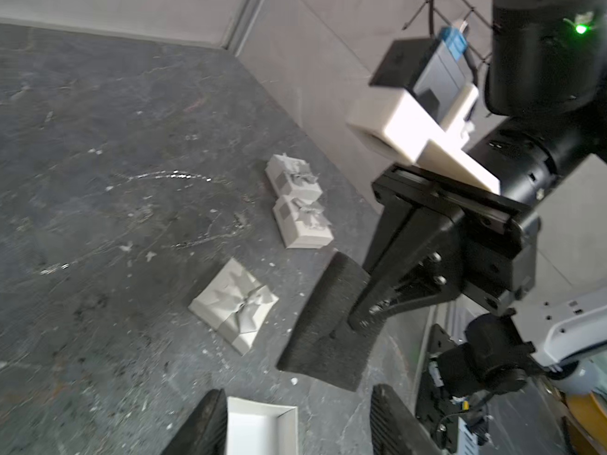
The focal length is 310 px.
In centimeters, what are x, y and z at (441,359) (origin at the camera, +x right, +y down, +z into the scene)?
(20.9, 18.9, 47.5)

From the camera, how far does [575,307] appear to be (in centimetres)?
37.4

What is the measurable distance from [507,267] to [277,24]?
78.2cm

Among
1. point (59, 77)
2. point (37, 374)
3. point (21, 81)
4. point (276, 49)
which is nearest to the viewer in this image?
point (37, 374)

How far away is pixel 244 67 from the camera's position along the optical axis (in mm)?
756

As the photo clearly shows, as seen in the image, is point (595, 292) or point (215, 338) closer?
point (215, 338)

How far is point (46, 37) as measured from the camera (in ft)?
1.386

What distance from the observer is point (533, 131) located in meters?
0.196

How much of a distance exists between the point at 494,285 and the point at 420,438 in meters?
0.144

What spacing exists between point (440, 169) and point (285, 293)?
28.3 centimetres

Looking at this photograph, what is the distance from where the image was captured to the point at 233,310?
1.065 feet

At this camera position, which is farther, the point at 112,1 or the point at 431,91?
the point at 112,1

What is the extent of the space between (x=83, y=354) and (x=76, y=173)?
188 millimetres

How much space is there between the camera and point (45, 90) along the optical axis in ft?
1.220

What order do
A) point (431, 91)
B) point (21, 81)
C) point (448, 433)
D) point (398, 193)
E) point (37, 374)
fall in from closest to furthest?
point (431, 91), point (398, 193), point (37, 374), point (21, 81), point (448, 433)

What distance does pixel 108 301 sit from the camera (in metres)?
0.280

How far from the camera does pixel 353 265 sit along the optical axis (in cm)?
17.4

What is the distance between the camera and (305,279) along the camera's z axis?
45.2 centimetres

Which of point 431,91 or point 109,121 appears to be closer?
point 431,91

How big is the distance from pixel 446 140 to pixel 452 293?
0.095 meters

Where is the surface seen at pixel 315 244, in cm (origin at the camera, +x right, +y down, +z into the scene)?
(1.9, 2.5, 49.1)

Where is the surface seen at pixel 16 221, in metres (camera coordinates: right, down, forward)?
(-0.255, -0.004, 0.272)

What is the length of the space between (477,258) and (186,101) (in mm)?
512
